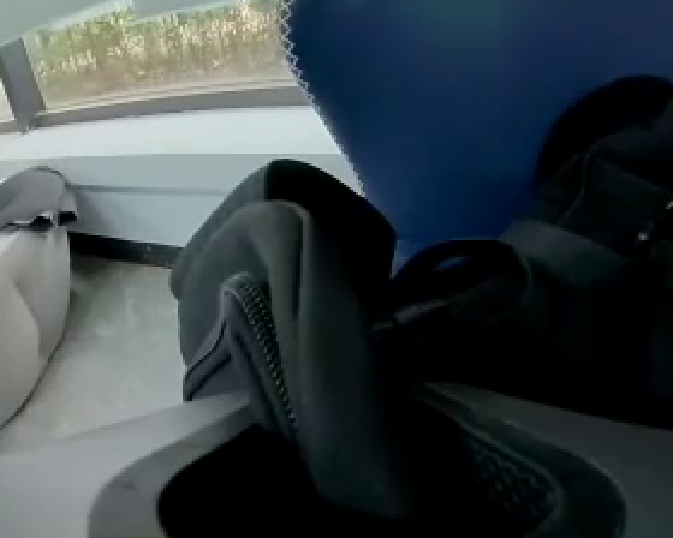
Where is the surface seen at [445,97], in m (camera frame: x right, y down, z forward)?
(0.086, -0.133, 0.255)

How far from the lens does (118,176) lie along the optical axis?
2.773 ft

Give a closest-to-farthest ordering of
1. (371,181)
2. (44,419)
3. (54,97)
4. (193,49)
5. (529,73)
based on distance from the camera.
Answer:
(529,73), (371,181), (44,419), (193,49), (54,97)

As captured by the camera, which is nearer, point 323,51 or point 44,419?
point 323,51

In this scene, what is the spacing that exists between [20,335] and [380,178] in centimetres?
80.2

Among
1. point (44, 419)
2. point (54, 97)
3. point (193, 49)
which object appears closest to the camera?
point (44, 419)

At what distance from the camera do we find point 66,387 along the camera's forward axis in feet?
2.497

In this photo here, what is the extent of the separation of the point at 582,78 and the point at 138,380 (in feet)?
3.118

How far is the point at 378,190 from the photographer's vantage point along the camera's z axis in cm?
33.4

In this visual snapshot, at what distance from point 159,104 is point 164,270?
1.717 feet

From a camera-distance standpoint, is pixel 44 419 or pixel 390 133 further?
pixel 44 419

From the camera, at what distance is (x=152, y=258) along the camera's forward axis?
1.049 m

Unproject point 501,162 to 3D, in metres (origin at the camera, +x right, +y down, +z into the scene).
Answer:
(0.138, -0.087, 0.276)

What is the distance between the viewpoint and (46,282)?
2.256 ft

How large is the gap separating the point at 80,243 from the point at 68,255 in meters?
0.418

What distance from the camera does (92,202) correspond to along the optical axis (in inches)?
37.47

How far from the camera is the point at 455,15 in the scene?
0.219 metres

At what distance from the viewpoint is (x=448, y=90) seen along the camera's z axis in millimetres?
251

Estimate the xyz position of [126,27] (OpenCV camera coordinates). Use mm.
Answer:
(-705, -765, 929)

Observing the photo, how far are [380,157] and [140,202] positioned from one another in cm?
81.8

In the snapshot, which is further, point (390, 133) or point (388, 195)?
point (388, 195)

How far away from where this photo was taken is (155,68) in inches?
40.17

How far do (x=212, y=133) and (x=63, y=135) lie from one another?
0.676m
